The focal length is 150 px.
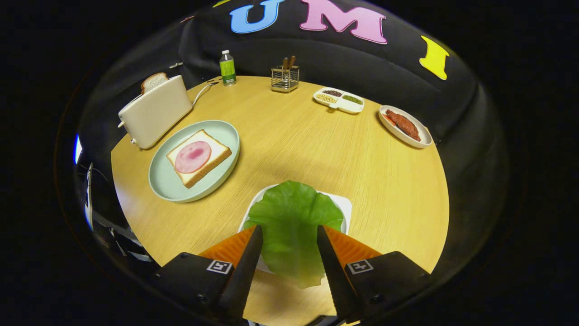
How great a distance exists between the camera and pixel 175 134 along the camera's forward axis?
0.793 ft

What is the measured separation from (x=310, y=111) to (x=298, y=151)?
175 mm

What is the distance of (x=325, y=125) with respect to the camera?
33.4cm

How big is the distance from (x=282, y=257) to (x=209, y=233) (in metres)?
0.112

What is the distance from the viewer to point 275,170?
0.243 meters

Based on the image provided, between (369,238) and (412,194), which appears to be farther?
(412,194)

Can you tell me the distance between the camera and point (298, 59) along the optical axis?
46.6 centimetres

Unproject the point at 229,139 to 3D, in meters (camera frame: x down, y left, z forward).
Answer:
(-0.064, 0.123, 0.261)

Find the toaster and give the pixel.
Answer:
[156, 113]

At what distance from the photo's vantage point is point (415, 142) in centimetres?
26.8

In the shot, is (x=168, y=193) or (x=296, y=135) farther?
(x=296, y=135)

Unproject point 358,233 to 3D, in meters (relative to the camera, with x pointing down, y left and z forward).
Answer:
(0.102, -0.089, 0.173)

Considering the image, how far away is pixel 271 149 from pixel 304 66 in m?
0.516

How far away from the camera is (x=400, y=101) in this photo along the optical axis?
434mm

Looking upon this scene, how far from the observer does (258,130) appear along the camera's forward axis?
1.013 feet

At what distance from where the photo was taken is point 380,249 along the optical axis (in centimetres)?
15.2

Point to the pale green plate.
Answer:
[165,181]

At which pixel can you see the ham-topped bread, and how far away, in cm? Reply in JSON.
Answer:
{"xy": [199, 157], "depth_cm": 21.8}

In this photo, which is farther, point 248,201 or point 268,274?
point 248,201

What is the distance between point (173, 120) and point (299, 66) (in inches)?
21.56
